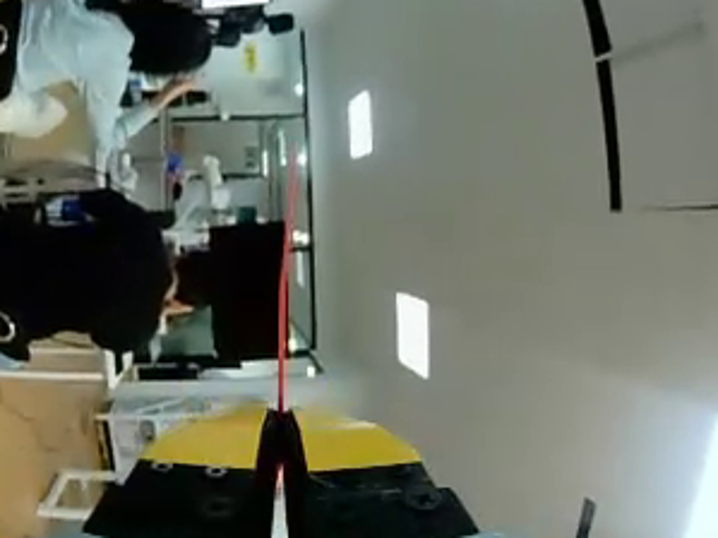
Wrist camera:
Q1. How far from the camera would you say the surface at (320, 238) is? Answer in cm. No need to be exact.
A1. 599 cm

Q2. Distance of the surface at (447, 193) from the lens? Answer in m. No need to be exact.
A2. 3.25 m

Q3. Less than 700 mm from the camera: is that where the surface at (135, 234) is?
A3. Nope

